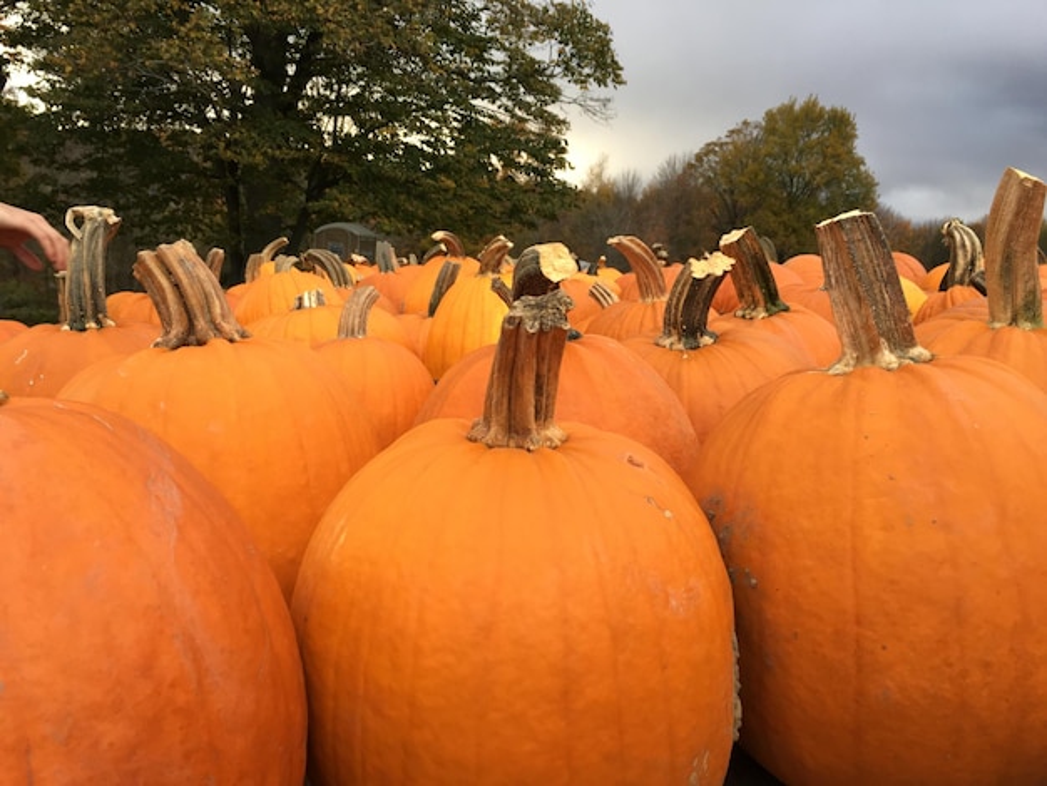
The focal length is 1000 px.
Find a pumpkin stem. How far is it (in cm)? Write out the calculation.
Location: (865, 295)
Edge pixels: (843, 213), (887, 368)
Size in the image = √((887 − 843)² + (368 − 213)²) = 161 px
True size ≈ 11.0 cm
Distance from the camera = focal length × true size / size in the image = 1000 × 11.0 / 161 = 68.3 cm
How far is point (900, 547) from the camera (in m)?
0.606
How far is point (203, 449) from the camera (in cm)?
71.0
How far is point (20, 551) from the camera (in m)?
0.458
